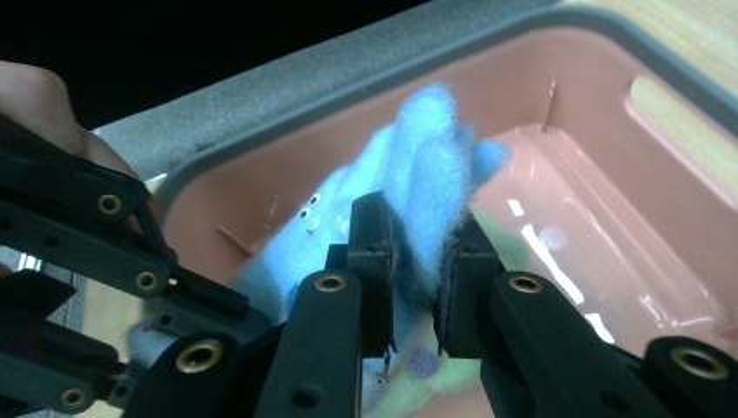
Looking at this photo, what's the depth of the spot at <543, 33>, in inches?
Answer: 8.2 in, roughly.
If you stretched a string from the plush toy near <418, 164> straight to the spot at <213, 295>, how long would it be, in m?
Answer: The distance is about 0.062 m.
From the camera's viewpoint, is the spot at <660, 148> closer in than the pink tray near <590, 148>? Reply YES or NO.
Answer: YES
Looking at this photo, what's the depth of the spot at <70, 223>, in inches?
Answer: Close to 3.7 in.
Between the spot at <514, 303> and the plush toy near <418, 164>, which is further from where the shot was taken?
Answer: It's the plush toy near <418, 164>.
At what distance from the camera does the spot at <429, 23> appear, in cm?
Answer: The depth is 108.5 cm.
